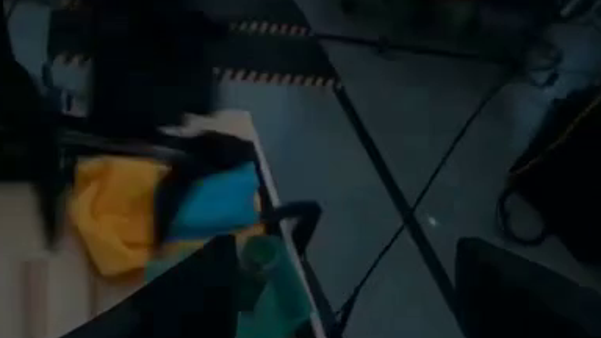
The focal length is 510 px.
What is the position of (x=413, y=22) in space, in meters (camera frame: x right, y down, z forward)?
(0.830, -1.069, 3.717)

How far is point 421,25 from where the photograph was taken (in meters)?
3.712

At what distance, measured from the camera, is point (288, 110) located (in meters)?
2.511

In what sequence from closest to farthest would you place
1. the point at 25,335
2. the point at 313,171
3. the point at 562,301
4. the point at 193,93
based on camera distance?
1. the point at 562,301
2. the point at 193,93
3. the point at 25,335
4. the point at 313,171

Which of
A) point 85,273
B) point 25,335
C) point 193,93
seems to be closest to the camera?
point 193,93

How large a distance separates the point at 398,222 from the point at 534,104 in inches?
70.69

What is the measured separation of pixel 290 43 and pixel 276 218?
2.381 metres

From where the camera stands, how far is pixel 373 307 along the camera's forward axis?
5.913ft

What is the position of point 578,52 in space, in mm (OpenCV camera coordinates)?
(2048, -859, 3712)

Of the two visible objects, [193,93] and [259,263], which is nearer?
[193,93]

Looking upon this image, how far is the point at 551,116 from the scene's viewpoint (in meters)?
2.381

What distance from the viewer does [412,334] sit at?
69.41 inches

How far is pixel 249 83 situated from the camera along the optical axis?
8.487ft

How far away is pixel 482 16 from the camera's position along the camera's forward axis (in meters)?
3.920

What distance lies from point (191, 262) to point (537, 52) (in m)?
4.240

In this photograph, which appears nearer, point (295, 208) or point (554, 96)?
point (295, 208)

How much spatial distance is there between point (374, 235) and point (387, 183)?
34.2 centimetres

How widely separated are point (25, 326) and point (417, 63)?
3.044 meters

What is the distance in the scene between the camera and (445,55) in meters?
3.528

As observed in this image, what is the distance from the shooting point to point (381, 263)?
196.1 centimetres

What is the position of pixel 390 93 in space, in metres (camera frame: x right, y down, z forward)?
(0.517, -0.434, 2.921)

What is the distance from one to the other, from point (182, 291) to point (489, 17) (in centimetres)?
427.1

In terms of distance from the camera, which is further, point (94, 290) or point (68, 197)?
point (68, 197)
